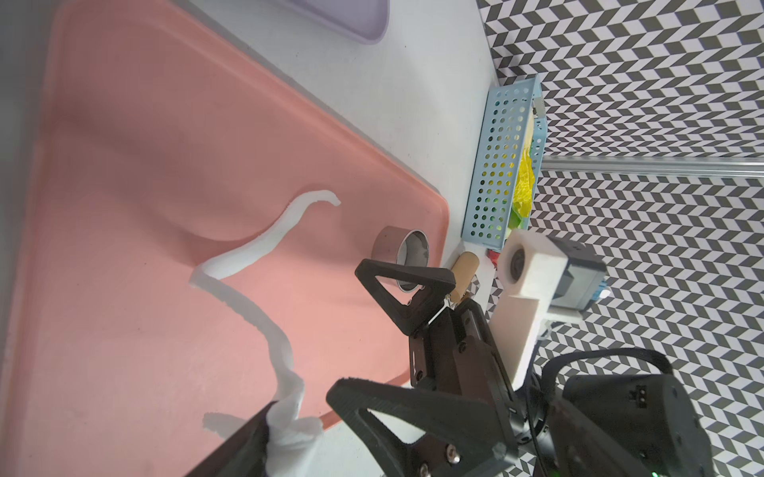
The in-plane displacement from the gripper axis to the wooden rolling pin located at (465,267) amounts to 5.2 in to the right and 6.8 in down.
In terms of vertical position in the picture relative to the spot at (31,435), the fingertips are further up.
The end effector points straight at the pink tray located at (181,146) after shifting 5.0 in to the left and 2.7 in up.
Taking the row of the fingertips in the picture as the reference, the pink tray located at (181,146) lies above it.
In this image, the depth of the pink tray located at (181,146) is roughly 6.2 in.
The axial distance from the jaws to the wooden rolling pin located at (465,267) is 14.9 in.
